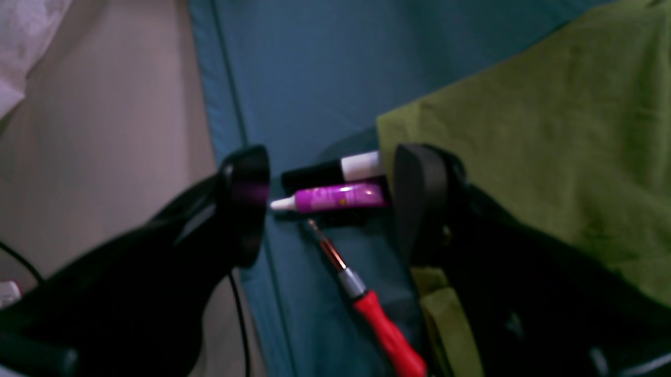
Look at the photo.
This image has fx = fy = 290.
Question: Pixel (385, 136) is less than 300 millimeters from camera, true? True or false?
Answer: true

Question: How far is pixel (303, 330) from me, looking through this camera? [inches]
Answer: 7.6

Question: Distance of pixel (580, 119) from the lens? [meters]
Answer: 0.164

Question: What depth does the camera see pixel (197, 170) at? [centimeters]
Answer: 20.6

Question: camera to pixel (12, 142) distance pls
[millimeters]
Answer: 225

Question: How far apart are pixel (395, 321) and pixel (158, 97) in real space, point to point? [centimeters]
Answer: 23.5

